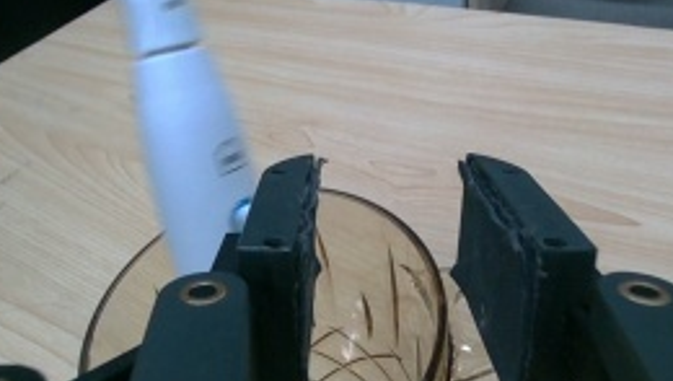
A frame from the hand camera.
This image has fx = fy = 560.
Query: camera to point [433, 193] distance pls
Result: 28.2 centimeters
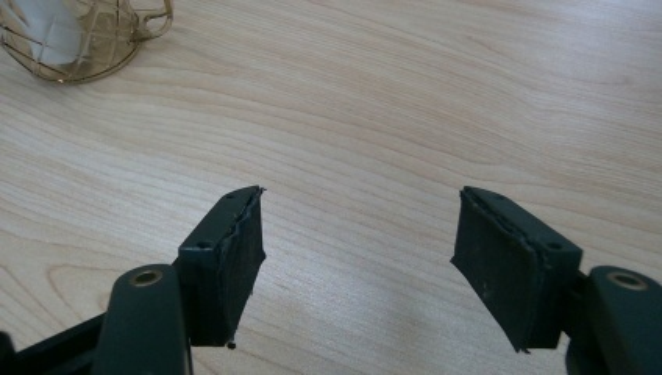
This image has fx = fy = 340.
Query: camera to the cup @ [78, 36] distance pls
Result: 18.2 centimeters
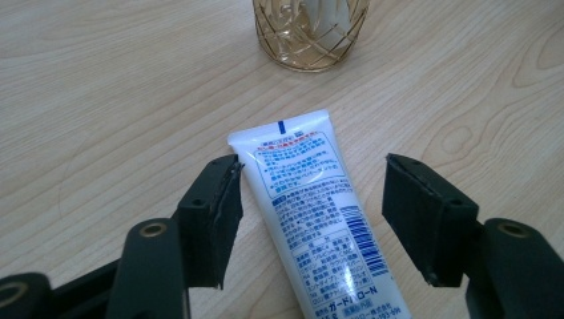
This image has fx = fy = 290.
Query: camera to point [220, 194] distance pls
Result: 7.9 centimeters
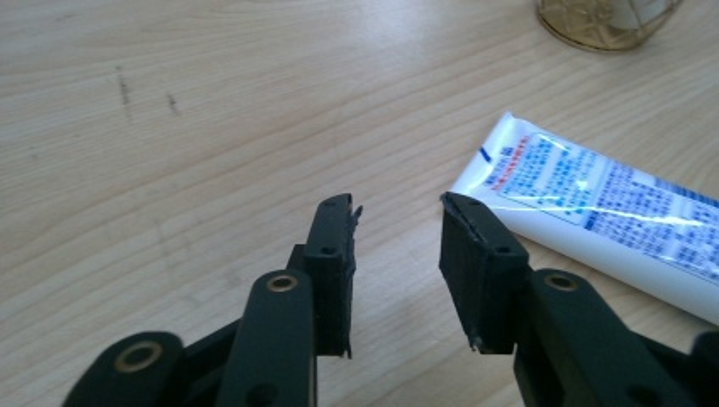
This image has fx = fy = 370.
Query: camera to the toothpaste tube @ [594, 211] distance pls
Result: 13.7 centimeters
